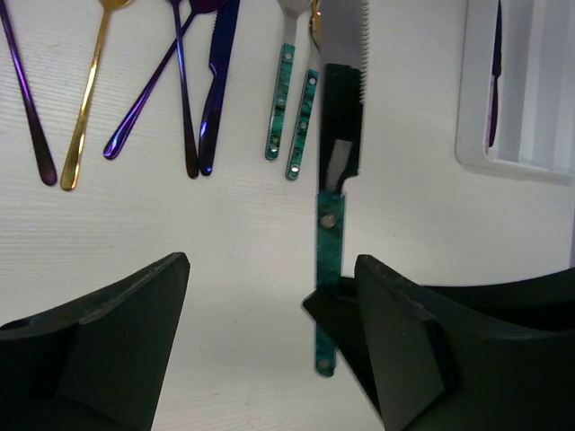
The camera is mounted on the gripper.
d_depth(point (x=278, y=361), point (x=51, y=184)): 9.4 cm.
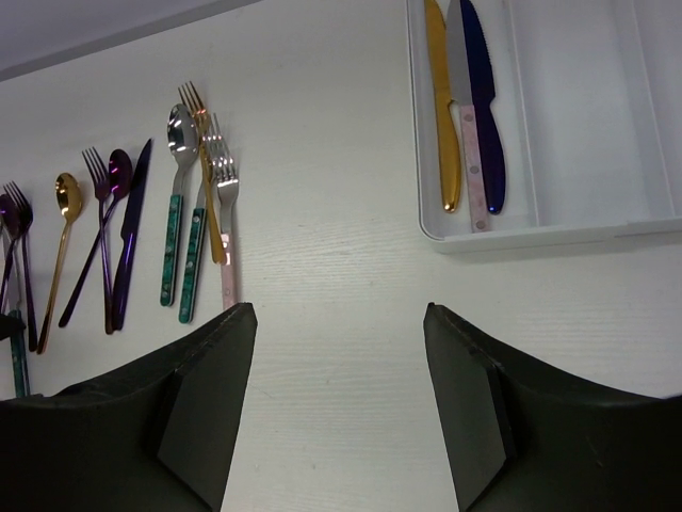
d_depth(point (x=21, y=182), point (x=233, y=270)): 13.6 cm.
